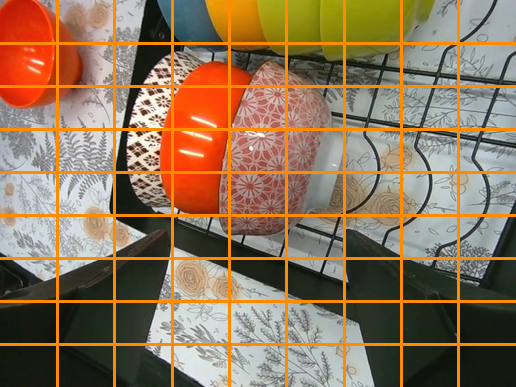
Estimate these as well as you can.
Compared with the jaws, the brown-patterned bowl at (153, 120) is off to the left.
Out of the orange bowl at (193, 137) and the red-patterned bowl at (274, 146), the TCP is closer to the red-patterned bowl.
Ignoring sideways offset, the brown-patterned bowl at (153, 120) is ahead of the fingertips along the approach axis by 2.9 in.
